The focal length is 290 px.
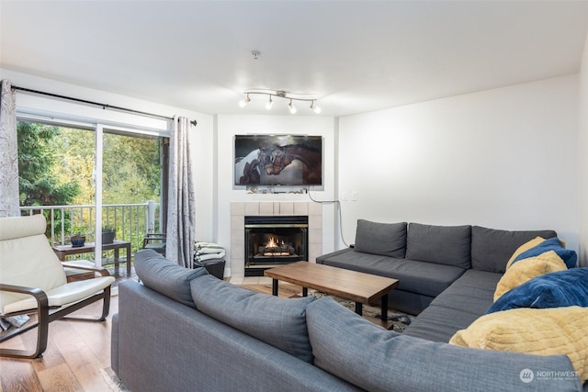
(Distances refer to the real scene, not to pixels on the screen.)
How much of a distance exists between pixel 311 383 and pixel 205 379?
553 millimetres

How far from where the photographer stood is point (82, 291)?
7.88 feet

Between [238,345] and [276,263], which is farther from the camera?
[276,263]

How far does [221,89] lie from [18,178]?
217 centimetres

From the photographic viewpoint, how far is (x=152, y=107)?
381 cm

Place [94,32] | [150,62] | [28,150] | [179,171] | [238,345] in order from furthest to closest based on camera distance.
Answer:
[179,171], [28,150], [150,62], [94,32], [238,345]

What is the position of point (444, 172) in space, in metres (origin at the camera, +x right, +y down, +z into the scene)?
(1.83, -0.29, 3.54)

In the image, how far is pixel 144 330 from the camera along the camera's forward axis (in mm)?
1522

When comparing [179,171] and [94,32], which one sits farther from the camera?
[179,171]

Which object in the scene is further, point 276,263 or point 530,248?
point 276,263

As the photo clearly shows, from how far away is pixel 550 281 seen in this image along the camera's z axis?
1.16 metres

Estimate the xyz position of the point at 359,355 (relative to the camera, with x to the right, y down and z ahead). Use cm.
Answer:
(18, 44, 81)

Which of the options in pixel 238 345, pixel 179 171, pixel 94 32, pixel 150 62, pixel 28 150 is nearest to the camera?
pixel 238 345

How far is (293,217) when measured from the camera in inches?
169

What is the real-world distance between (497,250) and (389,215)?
137 cm

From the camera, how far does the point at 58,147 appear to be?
3.23 metres

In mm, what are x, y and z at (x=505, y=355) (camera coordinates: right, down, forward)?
(502, 379, 688)

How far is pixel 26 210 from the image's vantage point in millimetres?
3260

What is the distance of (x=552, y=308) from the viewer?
0.97 m

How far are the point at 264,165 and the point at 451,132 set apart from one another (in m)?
2.49

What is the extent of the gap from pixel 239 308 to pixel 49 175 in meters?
3.30

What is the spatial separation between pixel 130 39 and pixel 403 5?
6.30 ft

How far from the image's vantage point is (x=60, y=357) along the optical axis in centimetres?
211
